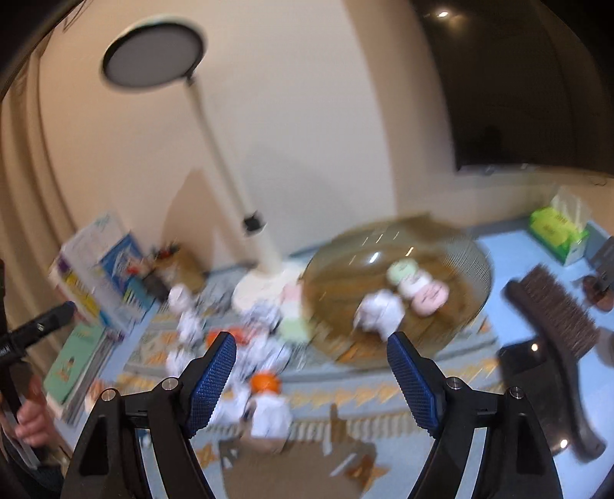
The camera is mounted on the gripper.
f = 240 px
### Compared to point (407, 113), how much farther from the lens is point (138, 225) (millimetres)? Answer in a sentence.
The depth gap between point (407, 113) and the farther point (138, 225) is 189 mm.

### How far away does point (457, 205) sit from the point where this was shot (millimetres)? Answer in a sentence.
The distance from the camera to point (457, 205) is 424 mm.

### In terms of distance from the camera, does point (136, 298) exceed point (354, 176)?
yep

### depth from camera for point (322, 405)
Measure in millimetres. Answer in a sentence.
Along the camera's viewing axis, point (322, 405) is 251 mm out.

